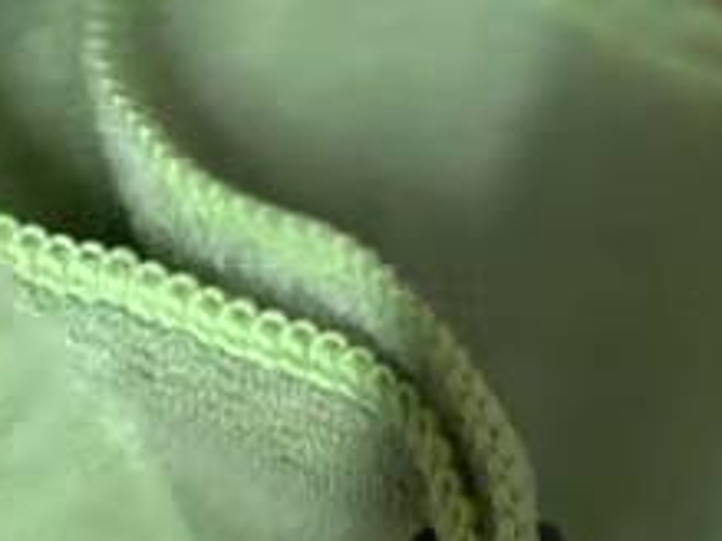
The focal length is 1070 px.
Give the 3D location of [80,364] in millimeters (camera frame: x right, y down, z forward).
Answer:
(-35, 12, 141)

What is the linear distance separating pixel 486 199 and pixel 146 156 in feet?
0.17

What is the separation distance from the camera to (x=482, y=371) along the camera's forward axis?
16.2 centimetres

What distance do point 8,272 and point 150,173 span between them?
0.069 ft

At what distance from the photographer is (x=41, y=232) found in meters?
0.14

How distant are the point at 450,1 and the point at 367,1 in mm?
13

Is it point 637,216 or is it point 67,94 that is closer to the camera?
point 67,94

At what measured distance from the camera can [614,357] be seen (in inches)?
6.69

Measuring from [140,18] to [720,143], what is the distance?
0.316 ft

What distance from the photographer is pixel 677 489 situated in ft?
0.58

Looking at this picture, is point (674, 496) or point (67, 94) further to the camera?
point (674, 496)

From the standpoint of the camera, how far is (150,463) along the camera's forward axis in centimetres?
14.5

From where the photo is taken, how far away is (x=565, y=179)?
0.544 ft

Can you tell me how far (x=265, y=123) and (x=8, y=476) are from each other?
0.06 m

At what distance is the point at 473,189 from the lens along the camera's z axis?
0.16 meters

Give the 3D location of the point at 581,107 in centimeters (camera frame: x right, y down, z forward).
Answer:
(3.5, -2.6, 16.6)

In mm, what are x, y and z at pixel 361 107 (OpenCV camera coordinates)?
(0, -24, 155)

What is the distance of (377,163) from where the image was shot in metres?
0.16

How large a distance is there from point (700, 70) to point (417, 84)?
0.169ft

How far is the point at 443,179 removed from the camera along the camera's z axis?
6.27 inches

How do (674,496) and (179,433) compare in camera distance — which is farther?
(674,496)
